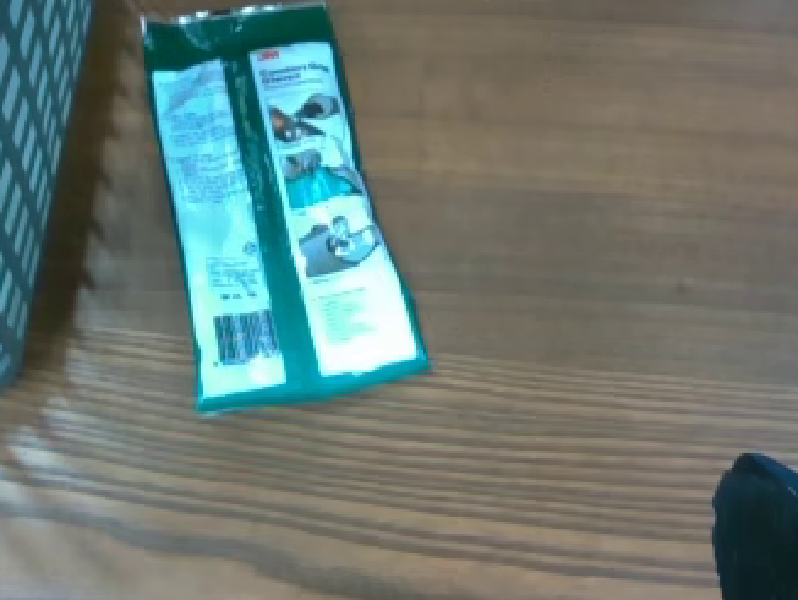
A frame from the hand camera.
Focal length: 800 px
How far does the white barcode label at (243, 331) sit to either side of the jaws? (Unit: millimeters) Answer: left 35 mm
Suppose you drive the end effector forward by 200 mm. Would you still come up short of the packet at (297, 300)? (Y/N) Answer: Y
Suppose you drive the end effector forward by 140 mm. Would you still come up short of the white barcode label at (243, 331)? (Y/N) Answer: Y
